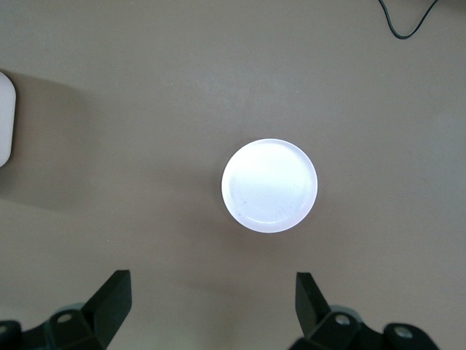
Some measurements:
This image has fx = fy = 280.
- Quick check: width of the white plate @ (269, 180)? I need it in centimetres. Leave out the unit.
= 18.8
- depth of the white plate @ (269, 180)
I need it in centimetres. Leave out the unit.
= 55.7
